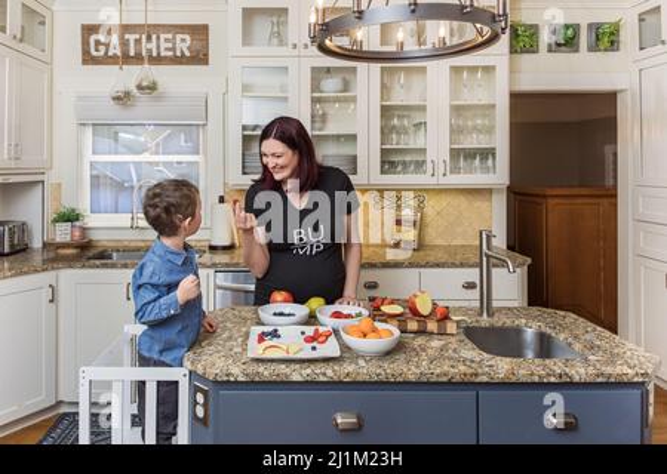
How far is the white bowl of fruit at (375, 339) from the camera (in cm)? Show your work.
Opposite edges: (339, 328), (396, 346)
Actual size ≈ 15.2 cm
Apparent size = √((396 − 339)² + (346 − 328)²) = 60 px
Focal length ≈ 610 px
Distance from the camera = focal length × actual size ÷ apparent size = 610 × 15.2 ÷ 60 = 154.5 cm
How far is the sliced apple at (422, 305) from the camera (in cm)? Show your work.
Opposite edges: (420, 290), (420, 316)
Actual size ≈ 8.0 cm
Apparent size = 316 − 290 = 26 px
Distance from the camera = focal length × actual size ÷ apparent size = 610 × 8.0 ÷ 26 = 187.7 cm
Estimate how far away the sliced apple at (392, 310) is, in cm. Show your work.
Opposite edges: (380, 309), (404, 309)
Actual size ≈ 7.7 cm
Apparent size = 404 − 380 = 24 px
Distance from the camera = focal length × actual size ÷ apparent size = 610 × 7.7 ÷ 24 = 195.7 cm
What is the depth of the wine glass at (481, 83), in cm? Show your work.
Opposite edges: (480, 66), (481, 101)
Actual size ≈ 21.3 cm
Apparent size = √((481 − 480)² + (101 − 66)²) = 35 px
Distance from the camera = focal length × actual size ÷ apparent size = 610 × 21.3 ÷ 35 = 371.2 cm
